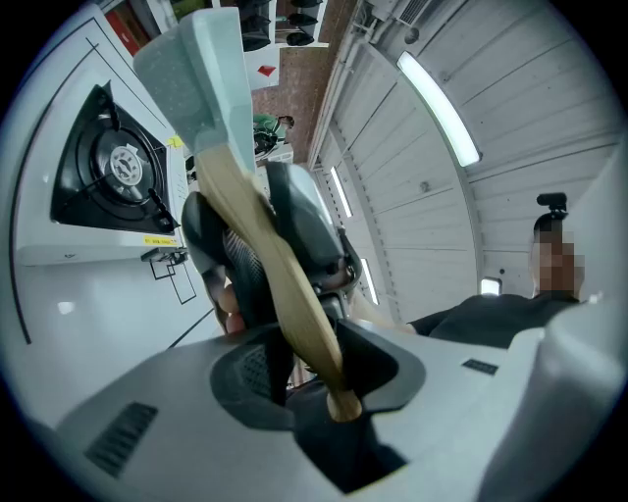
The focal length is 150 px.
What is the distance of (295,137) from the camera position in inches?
121.59

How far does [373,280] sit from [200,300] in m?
3.58

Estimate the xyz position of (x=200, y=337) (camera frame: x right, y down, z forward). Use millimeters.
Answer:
(-267, 206, 266)

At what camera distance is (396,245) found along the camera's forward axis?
8.101ft

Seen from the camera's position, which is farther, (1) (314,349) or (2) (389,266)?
(2) (389,266)

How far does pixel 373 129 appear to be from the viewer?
73.99 inches

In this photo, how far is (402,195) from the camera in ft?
6.38

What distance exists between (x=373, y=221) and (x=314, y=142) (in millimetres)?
2482

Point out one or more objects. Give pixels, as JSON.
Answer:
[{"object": "black burner", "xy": [114, 170]}, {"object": "pan", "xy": [201, 68]}, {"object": "handle", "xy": [270, 269]}]

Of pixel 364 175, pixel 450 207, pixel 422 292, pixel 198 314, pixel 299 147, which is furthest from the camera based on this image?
pixel 299 147

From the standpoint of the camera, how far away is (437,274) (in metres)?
1.76

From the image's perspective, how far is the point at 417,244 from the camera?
6.532 ft

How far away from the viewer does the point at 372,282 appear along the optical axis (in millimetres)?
3383

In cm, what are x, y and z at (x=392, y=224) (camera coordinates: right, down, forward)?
(135.7, -45.8, 237.7)

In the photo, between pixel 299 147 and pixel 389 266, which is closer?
pixel 389 266

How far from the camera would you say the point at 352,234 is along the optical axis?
387.0cm

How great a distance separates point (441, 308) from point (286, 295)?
275.5 cm

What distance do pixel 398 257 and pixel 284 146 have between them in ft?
11.83
